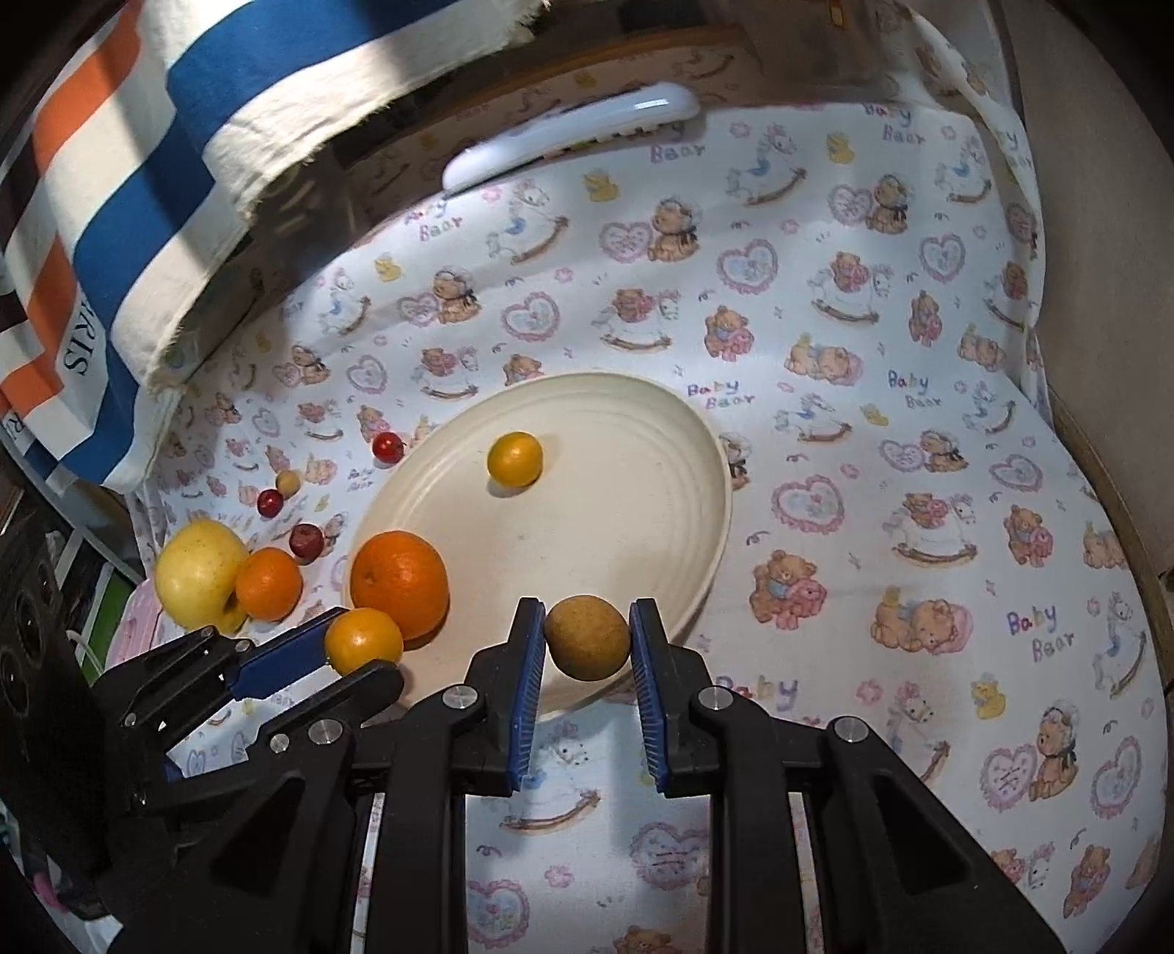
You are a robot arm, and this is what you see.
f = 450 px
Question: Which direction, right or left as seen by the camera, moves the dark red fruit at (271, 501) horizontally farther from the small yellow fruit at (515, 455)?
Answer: left

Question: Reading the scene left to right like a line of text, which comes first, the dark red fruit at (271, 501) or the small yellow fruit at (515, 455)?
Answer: the dark red fruit

